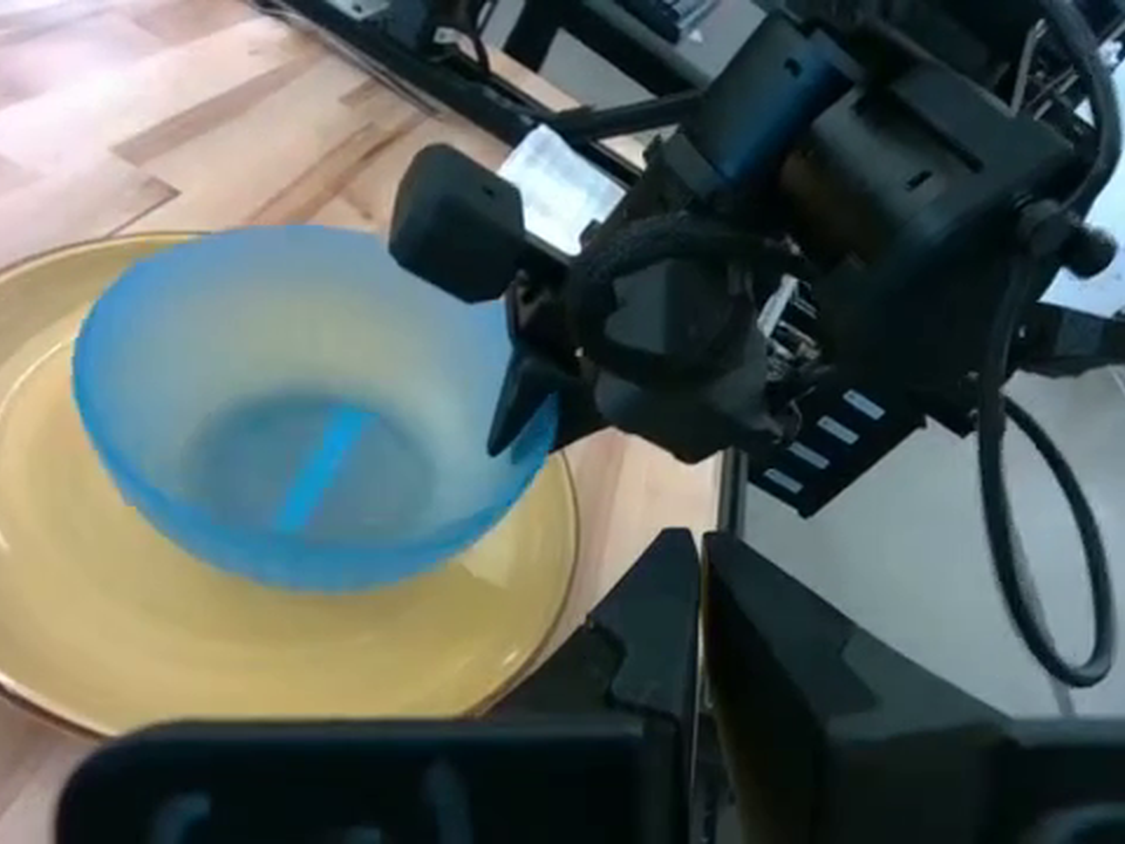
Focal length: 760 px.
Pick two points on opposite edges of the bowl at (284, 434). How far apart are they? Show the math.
Actual size: about 16.8 cm
Opposite edges: (101, 293), (504, 518)
Size in the image = sqrt((504 - 101)^2 + (518 - 293)^2) = 462 px
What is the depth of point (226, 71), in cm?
53.6
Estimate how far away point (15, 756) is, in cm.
24.1
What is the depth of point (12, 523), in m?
0.279
